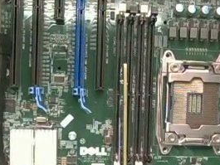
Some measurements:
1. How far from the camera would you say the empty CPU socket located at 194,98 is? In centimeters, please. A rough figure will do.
33
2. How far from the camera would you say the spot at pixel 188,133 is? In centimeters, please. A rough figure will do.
32
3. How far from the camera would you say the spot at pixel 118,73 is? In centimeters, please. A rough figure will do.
32
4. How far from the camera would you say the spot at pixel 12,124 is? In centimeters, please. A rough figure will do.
32
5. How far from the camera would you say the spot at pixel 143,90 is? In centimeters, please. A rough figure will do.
32
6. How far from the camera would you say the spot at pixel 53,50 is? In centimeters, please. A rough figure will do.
32
